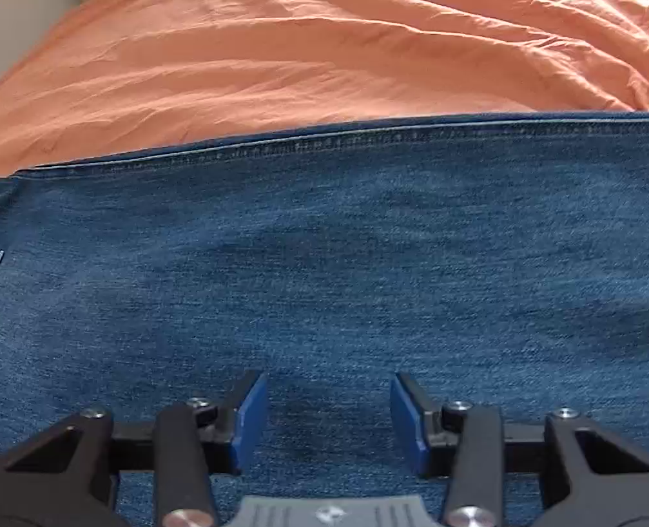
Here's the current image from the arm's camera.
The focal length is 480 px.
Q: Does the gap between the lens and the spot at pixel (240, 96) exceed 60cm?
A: Nope.
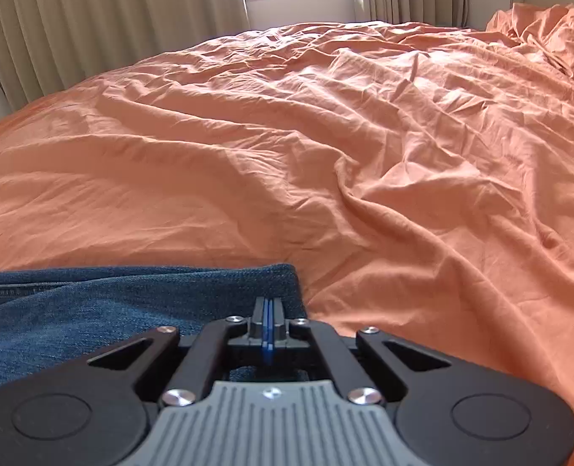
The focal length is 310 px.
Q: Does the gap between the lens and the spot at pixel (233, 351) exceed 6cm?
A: Yep.
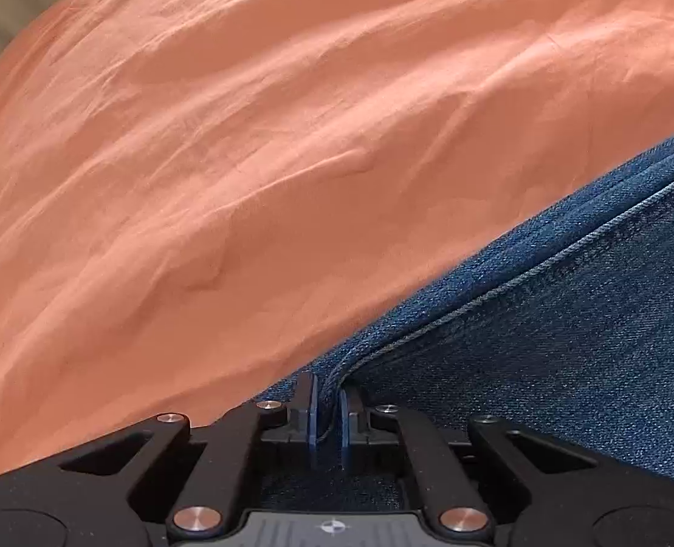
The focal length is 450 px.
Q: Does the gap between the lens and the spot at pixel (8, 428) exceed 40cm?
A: Nope.
